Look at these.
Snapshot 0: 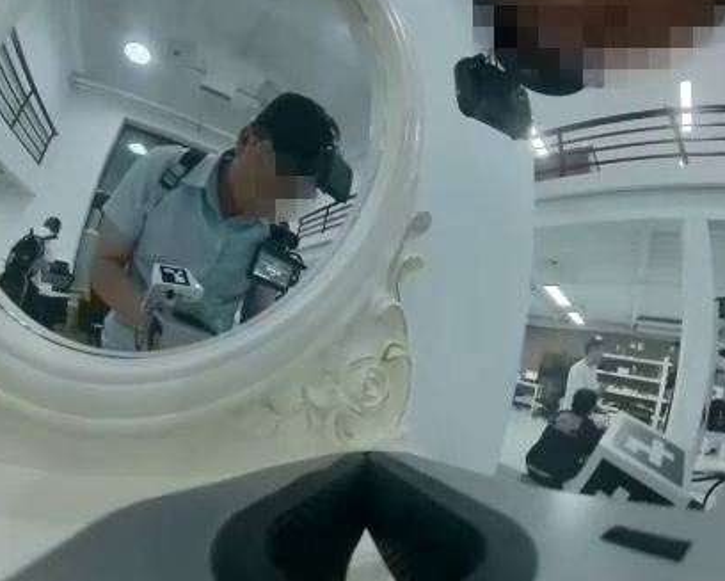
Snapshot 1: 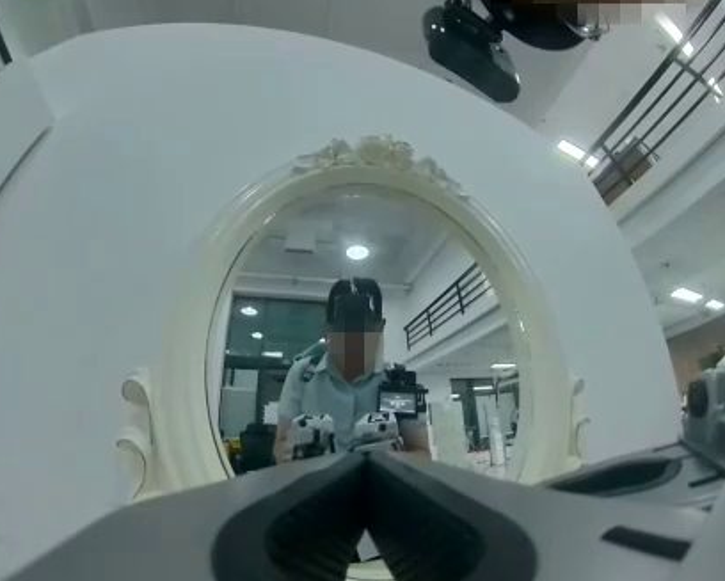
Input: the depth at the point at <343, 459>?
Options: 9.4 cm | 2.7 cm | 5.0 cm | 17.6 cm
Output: 9.4 cm
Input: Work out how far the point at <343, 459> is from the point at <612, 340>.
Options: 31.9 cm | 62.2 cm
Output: 62.2 cm
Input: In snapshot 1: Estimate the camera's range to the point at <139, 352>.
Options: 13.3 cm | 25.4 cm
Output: 25.4 cm
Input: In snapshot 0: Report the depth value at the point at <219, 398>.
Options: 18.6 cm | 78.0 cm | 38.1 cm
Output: 18.6 cm
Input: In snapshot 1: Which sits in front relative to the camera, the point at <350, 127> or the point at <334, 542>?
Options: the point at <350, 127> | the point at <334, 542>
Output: the point at <334, 542>
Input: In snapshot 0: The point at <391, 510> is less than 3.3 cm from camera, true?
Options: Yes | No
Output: No
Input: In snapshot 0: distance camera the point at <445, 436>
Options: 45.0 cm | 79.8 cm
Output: 45.0 cm
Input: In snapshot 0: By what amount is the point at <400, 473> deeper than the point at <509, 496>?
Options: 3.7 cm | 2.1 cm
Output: 2.1 cm
